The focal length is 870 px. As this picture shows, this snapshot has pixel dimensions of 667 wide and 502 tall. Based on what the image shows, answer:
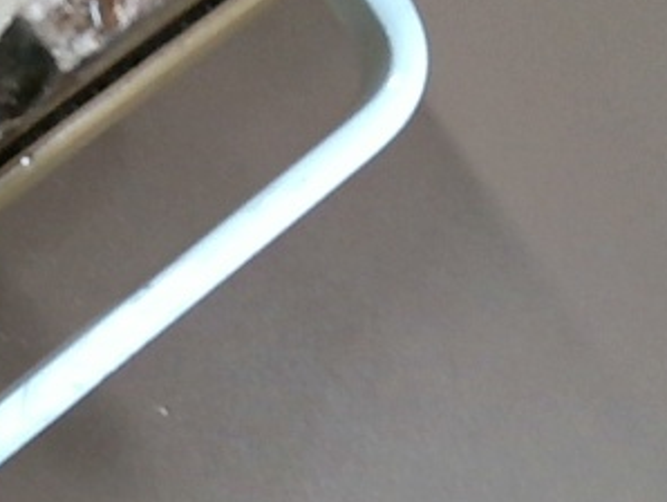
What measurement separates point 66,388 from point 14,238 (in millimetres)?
153

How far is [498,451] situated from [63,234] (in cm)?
16.4

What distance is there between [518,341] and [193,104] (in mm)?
139

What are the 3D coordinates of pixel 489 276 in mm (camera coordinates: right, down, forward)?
(53, 9, 312)

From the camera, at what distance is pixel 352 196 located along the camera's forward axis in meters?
0.300

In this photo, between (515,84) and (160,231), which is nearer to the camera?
(160,231)

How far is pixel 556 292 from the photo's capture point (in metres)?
0.320

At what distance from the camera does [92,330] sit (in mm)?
127

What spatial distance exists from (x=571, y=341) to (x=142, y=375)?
0.502 feet

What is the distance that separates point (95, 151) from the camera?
274 millimetres

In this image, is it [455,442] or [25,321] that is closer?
[25,321]

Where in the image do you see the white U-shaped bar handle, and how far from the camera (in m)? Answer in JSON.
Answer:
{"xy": [171, 308], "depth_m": 0.130}

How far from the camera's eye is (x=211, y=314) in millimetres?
280

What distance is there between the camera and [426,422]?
29.8 cm

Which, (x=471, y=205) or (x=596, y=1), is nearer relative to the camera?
(x=471, y=205)

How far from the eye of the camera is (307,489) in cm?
28.3

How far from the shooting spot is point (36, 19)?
96 mm

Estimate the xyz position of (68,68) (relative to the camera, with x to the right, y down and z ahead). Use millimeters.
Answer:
(-31, -21, 98)
